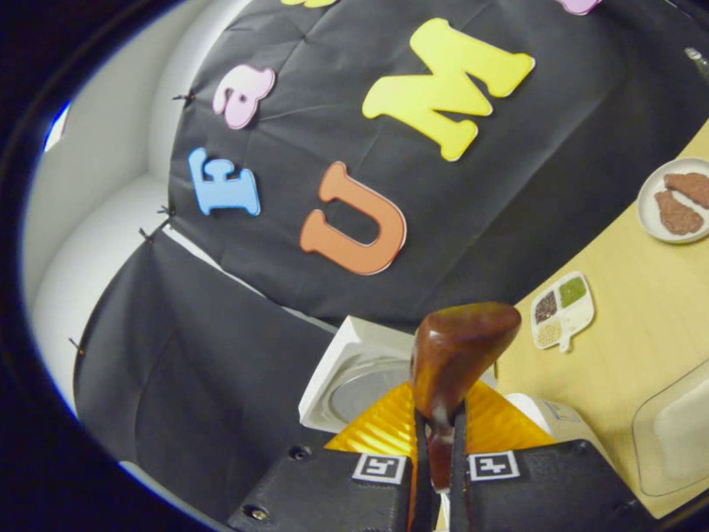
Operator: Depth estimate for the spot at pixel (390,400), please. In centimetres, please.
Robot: 11.5 centimetres
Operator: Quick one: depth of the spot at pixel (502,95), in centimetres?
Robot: 44.5 centimetres
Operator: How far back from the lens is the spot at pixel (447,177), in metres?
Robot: 0.612 metres
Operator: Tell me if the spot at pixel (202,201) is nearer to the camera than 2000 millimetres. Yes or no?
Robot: Yes
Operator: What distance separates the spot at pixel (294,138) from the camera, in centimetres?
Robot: 71.2 centimetres
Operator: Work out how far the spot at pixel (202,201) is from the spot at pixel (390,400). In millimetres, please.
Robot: 1003 millimetres
